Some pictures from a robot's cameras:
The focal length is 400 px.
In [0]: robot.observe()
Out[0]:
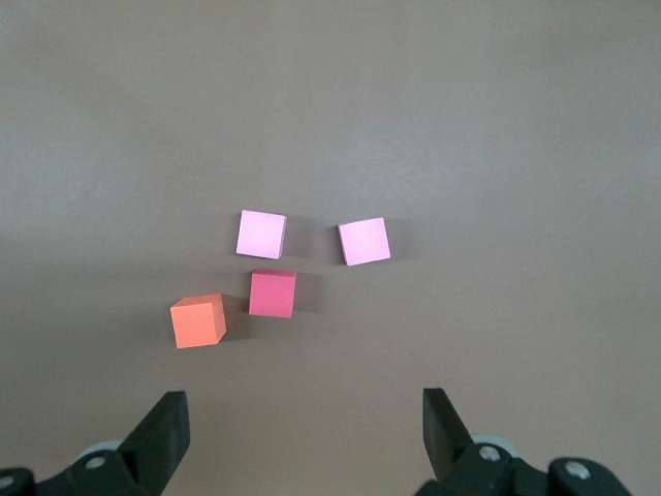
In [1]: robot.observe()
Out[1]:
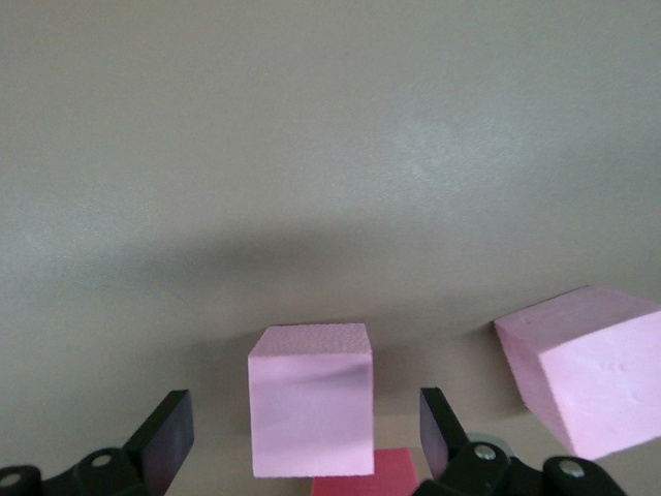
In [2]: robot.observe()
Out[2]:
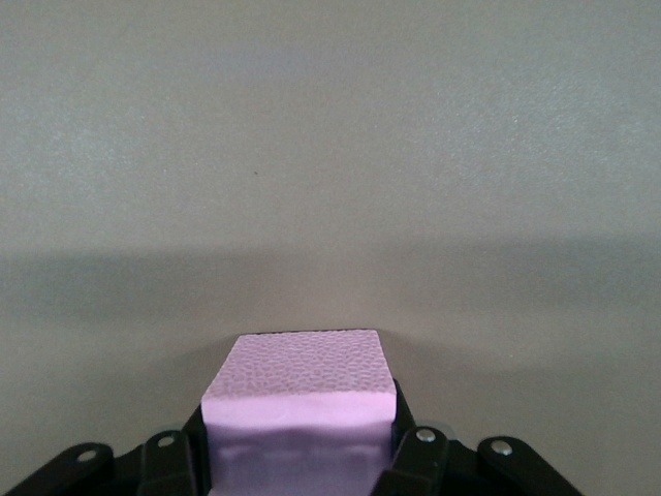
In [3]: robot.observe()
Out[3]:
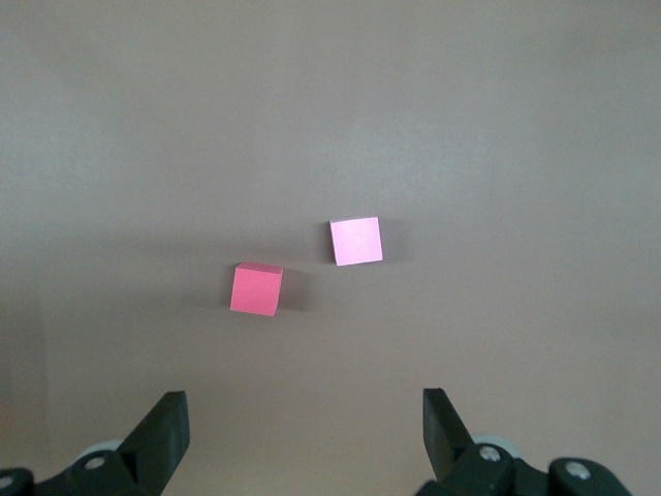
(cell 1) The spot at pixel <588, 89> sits 227 mm from the camera.
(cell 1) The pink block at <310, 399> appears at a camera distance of 191 mm.
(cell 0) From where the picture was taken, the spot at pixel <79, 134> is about 601 mm away.
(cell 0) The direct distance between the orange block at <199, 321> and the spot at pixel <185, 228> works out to 150 mm.
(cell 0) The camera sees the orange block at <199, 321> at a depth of 567 mm.
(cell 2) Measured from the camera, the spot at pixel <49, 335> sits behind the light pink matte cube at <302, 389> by 60 mm.
